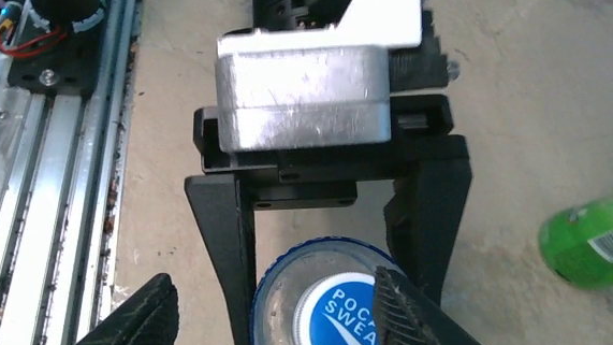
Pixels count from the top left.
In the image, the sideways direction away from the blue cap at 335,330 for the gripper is left.
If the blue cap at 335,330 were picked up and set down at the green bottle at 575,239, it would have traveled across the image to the right.
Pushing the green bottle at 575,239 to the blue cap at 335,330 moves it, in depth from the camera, closer
